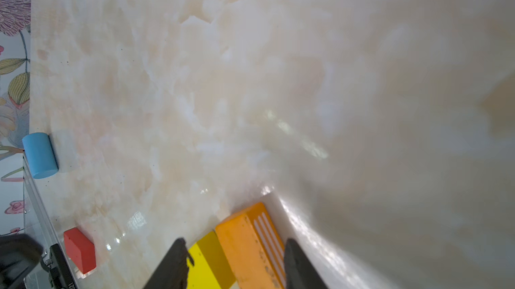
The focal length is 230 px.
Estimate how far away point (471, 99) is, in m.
0.069
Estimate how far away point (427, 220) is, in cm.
7.9
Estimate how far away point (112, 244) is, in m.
0.239
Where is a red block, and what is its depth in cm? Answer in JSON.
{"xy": [80, 249], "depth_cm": 26.8}
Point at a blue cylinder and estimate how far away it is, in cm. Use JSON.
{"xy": [37, 146], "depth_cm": 32.0}
